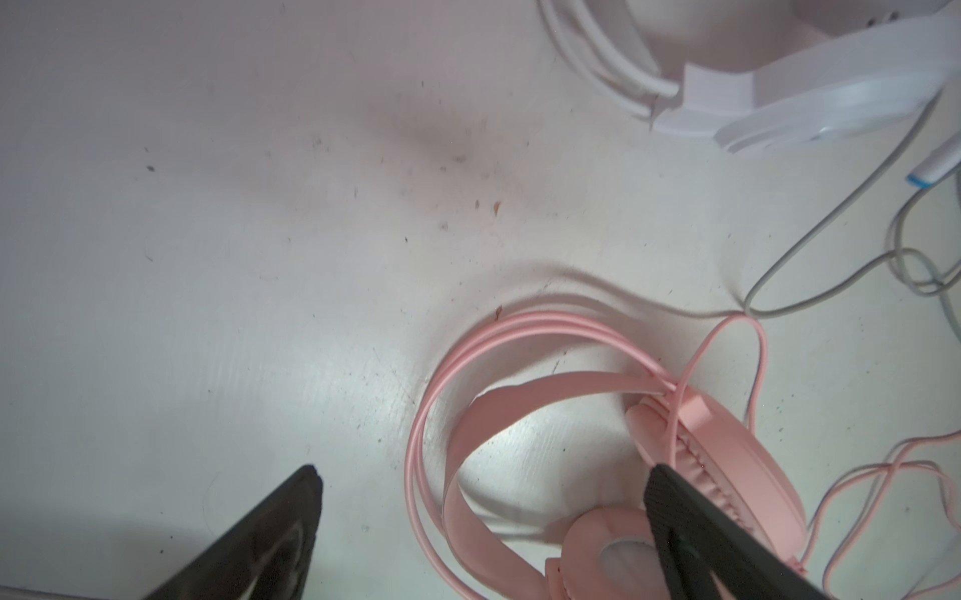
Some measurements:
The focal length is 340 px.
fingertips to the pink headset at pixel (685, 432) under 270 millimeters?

yes

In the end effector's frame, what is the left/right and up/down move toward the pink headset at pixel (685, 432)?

114 millimeters to the right, 59 millimeters down

